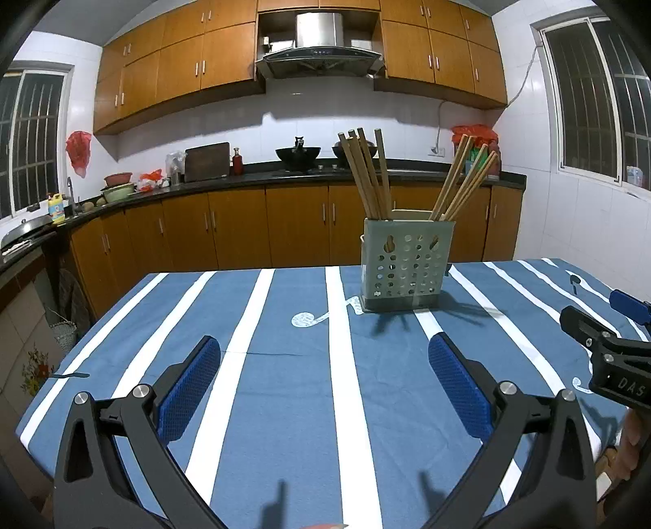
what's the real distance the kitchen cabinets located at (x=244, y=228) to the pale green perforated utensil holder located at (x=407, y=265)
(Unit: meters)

1.37

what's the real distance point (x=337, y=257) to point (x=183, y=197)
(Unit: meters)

1.12

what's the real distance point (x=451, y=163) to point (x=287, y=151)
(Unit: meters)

1.48

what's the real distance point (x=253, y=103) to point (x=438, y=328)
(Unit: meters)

2.14

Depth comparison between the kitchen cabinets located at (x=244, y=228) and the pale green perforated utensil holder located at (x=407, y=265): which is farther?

kitchen cabinets

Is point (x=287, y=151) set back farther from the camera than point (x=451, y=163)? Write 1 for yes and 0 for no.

0

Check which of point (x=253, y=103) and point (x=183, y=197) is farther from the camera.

point (x=253, y=103)

